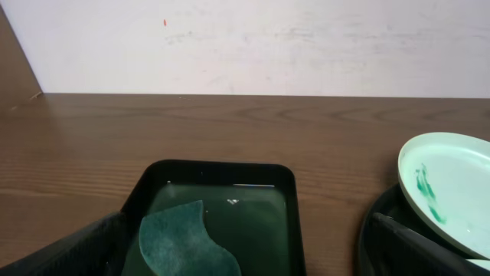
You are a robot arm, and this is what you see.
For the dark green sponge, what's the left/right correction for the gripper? left by 7 cm
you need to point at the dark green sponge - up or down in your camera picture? down
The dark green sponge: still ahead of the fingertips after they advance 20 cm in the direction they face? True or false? false
